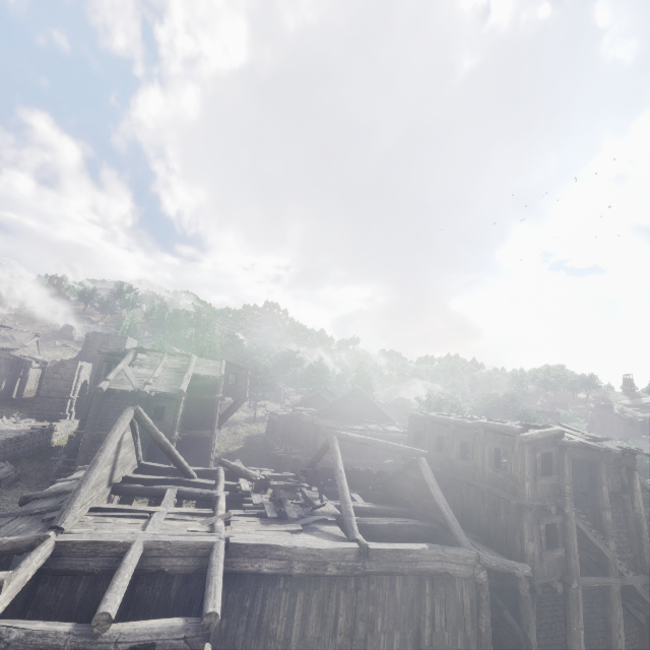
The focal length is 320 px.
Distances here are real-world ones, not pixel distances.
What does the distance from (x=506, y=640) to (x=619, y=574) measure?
5.99 m

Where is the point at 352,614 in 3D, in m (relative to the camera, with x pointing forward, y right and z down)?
(10.43, 0.90, 9.31)

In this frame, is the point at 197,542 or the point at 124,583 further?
the point at 197,542

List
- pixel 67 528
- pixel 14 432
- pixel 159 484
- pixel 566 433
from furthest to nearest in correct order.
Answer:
1. pixel 14 432
2. pixel 566 433
3. pixel 159 484
4. pixel 67 528

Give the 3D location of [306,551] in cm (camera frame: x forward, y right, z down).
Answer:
(1050, -61, 733)

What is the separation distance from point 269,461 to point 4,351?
3370 cm

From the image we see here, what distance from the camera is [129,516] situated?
11.2 meters

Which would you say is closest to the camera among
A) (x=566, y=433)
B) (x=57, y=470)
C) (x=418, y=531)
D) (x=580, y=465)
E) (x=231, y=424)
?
(x=418, y=531)

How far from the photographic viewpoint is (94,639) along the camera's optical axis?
6973 mm

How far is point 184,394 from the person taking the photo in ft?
72.6

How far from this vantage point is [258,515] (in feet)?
41.2

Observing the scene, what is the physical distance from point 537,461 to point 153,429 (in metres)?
17.0

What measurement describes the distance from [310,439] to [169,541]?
1981 cm

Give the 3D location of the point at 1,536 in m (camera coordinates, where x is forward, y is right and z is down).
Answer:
(9.34, -9.30, 6.09)

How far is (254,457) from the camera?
3225cm

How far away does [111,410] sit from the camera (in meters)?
21.1

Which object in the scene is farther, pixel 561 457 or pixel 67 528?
pixel 561 457

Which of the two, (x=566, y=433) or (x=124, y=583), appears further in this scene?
(x=566, y=433)

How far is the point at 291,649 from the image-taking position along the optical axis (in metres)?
9.77

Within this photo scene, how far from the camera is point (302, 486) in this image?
15781mm

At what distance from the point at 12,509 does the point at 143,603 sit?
14.9 meters

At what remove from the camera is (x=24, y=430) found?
2617 centimetres

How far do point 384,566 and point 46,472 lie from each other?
2476 cm
